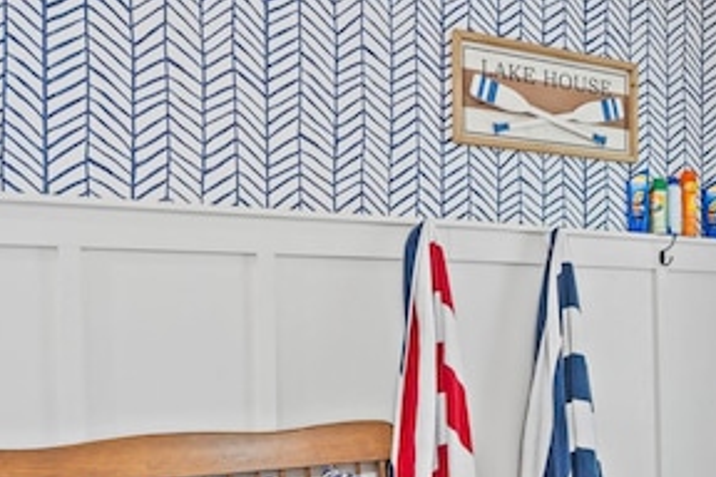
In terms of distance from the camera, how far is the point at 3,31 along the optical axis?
68.0 inches

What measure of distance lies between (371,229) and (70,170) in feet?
2.22

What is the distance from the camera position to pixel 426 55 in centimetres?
193

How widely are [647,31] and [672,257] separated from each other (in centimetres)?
73

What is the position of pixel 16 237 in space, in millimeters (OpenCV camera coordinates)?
(-693, 12, 1654)

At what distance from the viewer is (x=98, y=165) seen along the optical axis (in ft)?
5.69

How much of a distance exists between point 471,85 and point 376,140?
326 millimetres

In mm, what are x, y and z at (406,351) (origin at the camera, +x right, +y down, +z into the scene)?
(131, 285, 1679)

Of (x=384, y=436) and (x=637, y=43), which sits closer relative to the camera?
(x=384, y=436)

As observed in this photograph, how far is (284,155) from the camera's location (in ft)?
5.97

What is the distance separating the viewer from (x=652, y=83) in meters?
2.07

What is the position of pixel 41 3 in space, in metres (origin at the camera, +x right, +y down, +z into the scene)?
(-0.65, -0.50, 1.75)

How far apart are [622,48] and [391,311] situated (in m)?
1.12

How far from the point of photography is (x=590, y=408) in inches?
67.6

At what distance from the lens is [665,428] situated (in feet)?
6.22

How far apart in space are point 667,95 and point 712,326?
0.77 metres

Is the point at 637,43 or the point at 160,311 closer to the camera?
the point at 160,311

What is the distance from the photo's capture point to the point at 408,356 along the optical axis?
1.67 metres

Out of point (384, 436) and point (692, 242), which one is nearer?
point (384, 436)

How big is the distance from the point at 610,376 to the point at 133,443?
1263 mm

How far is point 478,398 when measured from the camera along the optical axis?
5.93 feet
